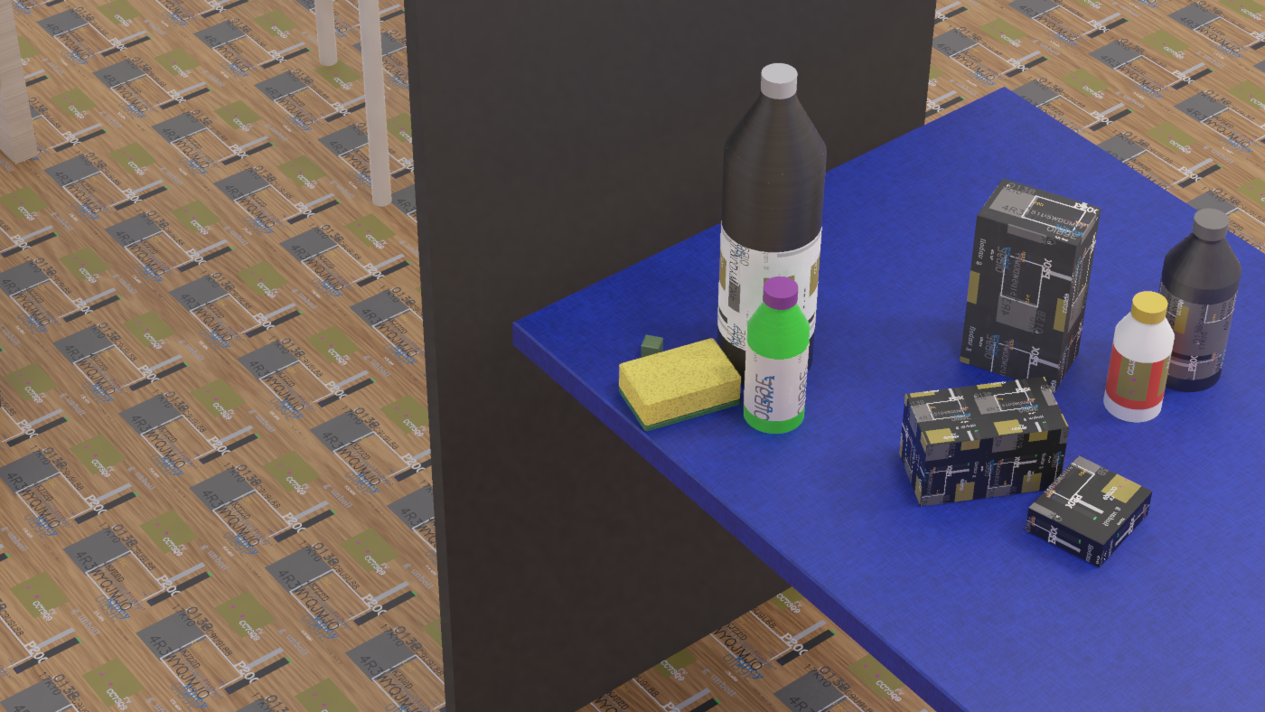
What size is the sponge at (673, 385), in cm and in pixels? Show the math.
True size ≈ 10.2 cm
Endpoints: (624, 400), (734, 368)
Size in the image = √((734 − 624)² + (400 − 368)²) = 115 px
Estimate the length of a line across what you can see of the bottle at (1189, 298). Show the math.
True size ≈ 6.6 cm
Endpoints: (1158, 292), (1233, 307)
Size in the image = √((1233 − 1158)² + (307 − 292)²) = 76 px
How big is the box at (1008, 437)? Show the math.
True size ≈ 14.8 cm
Endpoints: (899, 452), (1068, 430)
Size in the image = √((1068 − 899)² + (452 − 430)²) = 170 px
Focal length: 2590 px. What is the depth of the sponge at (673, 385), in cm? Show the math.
Distance from the camera = focal length × true size / size in the image = 2590 × 10.2 / 115 = 229.7 cm
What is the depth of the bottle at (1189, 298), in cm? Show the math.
Distance from the camera = focal length × true size / size in the image = 2590 × 6.6 / 76 = 224.9 cm
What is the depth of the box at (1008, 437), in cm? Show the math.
Distance from the camera = focal length × true size / size in the image = 2590 × 14.8 / 170 = 225.5 cm
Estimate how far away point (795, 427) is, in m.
2.290
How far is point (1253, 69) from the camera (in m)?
4.064
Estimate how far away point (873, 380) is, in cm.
234.1
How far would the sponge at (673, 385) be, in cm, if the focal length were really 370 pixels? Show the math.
Distance from the camera = focal length × true size / size in the image = 370 × 10.2 / 115 = 32.8 cm
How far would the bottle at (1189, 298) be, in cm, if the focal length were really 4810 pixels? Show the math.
Distance from the camera = focal length × true size / size in the image = 4810 × 6.6 / 76 = 417.7 cm
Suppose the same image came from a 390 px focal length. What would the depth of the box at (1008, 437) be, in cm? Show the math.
Distance from the camera = focal length × true size / size in the image = 390 × 14.8 / 170 = 34.0 cm
